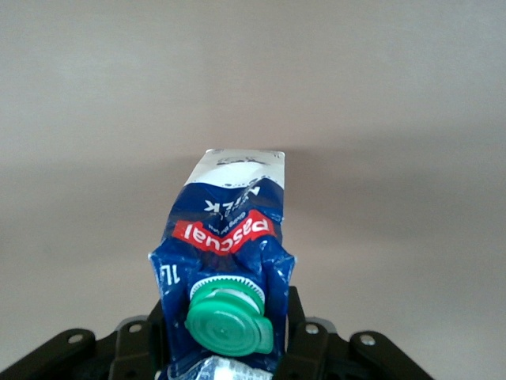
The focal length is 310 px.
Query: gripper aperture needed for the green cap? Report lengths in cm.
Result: 3.0 centimetres
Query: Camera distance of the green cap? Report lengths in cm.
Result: 11.7 centimetres
